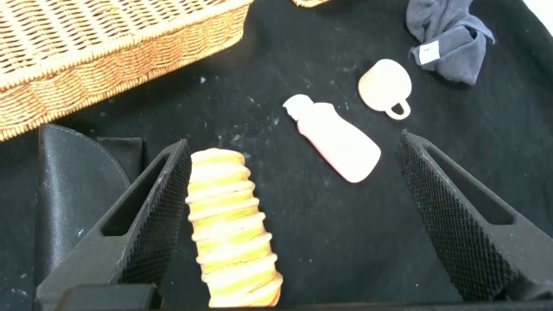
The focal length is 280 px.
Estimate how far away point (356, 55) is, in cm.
38.3
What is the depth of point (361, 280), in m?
0.285
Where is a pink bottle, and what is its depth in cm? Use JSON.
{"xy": [342, 143], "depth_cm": 29.8}
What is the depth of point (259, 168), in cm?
28.8
